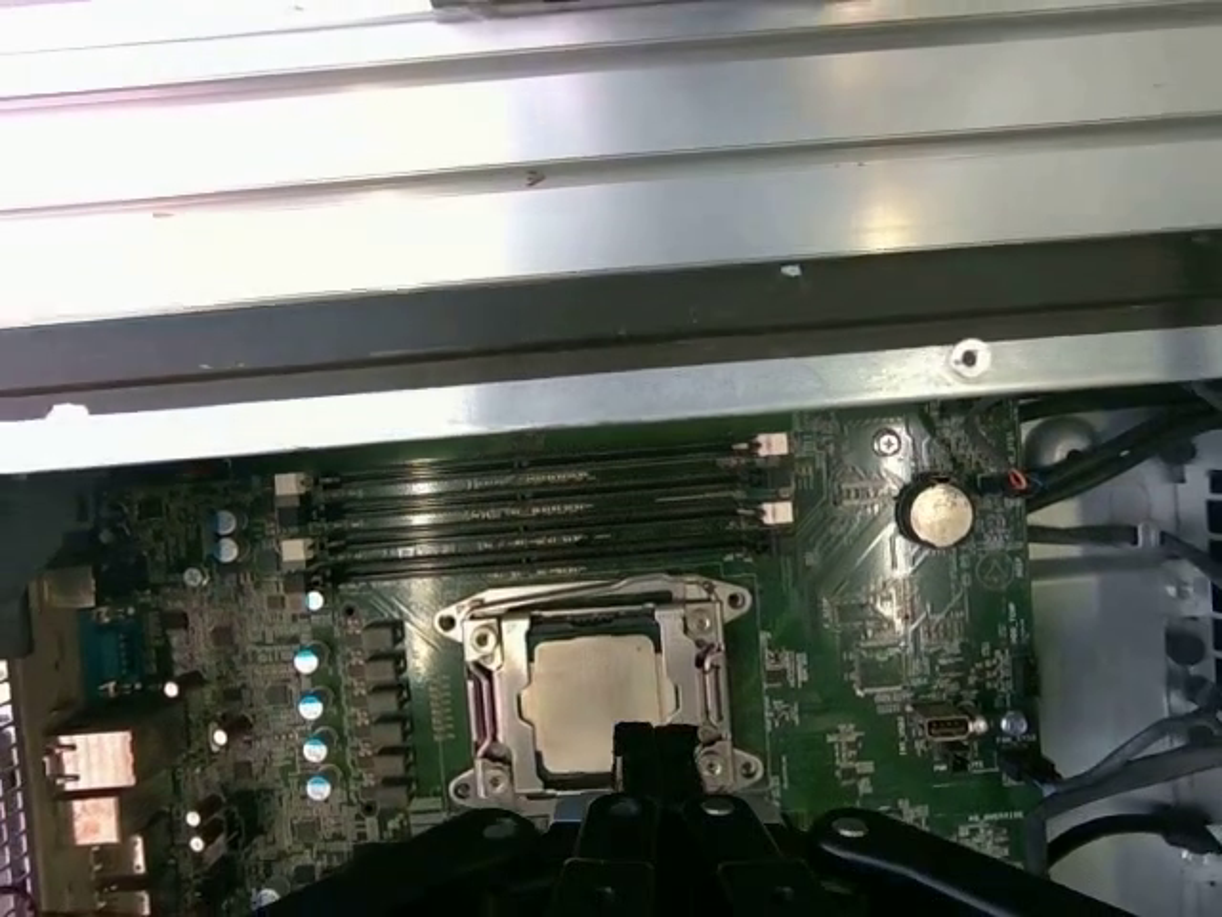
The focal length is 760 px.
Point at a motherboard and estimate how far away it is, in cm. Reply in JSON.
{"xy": [337, 650], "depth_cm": 24.7}
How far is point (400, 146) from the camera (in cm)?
26.8
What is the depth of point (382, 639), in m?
0.241
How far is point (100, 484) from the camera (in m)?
0.245
